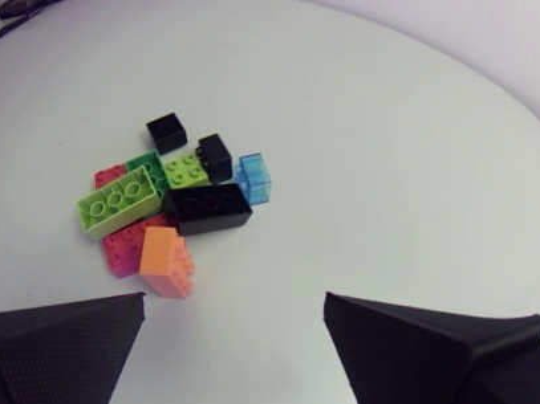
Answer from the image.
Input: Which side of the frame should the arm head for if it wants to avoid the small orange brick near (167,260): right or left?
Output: right
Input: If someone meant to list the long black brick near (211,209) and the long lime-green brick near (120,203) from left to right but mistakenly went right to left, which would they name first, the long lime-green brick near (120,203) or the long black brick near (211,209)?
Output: the long black brick
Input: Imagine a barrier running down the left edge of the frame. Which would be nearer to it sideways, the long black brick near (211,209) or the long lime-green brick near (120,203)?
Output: the long lime-green brick
